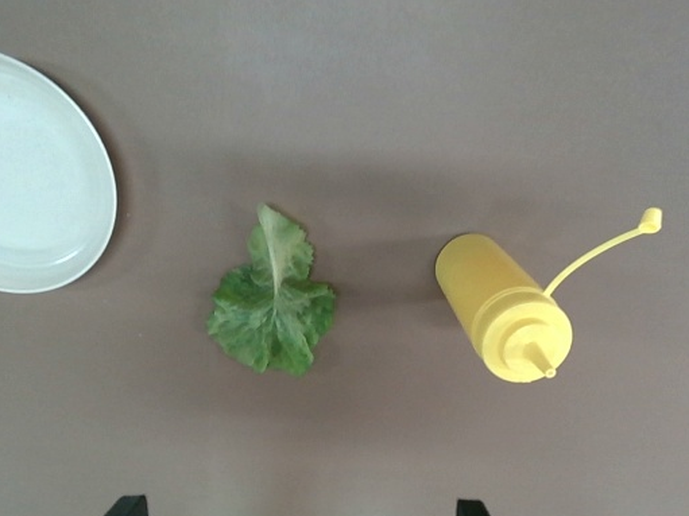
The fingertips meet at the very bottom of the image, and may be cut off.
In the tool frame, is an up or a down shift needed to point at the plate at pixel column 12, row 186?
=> up
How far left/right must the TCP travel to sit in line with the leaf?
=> left 0.052 m
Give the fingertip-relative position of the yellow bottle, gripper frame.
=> right 0.123 m / up 0.042 m / forward 0.183 m
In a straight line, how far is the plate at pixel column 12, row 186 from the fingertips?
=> 0.438 m
